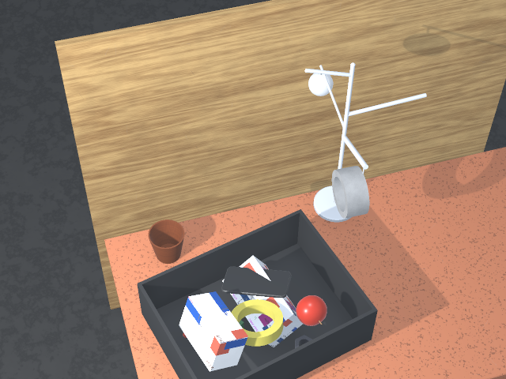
distance camera the phone @ (256, 283)
1.98 m

Out of the spot at pixel (309, 337) and the spot at pixel (356, 116), which one is the farther away?
the spot at pixel (356, 116)

What distance is there between the phone @ (256, 283) and the cup @ (167, 240)?
0.28 m

Distance of the ball @ (319, 84) relative to the spot at pixel (58, 111)?
1.72 m

is the spot at pixel (58, 111) more distant from the lens than the ball @ (319, 84)
True or false?
true

Judging from the image, how far is the spot at pixel (347, 118) from the spot at pixel (309, 337)?
0.47 m

distance from camera to the cup @ (167, 240)?
2.15 m

